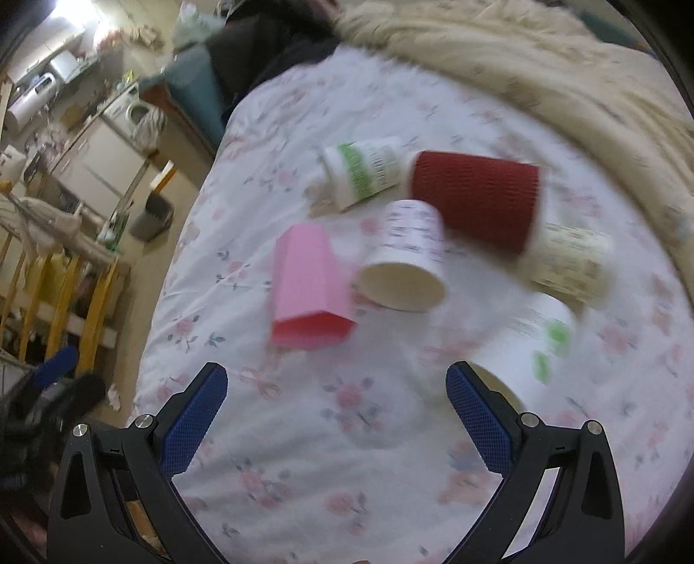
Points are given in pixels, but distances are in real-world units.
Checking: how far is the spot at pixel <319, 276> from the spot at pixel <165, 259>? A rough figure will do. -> 1286 mm
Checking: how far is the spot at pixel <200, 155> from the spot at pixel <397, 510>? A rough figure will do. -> 653 mm
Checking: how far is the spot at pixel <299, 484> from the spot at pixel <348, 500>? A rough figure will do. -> 43 mm
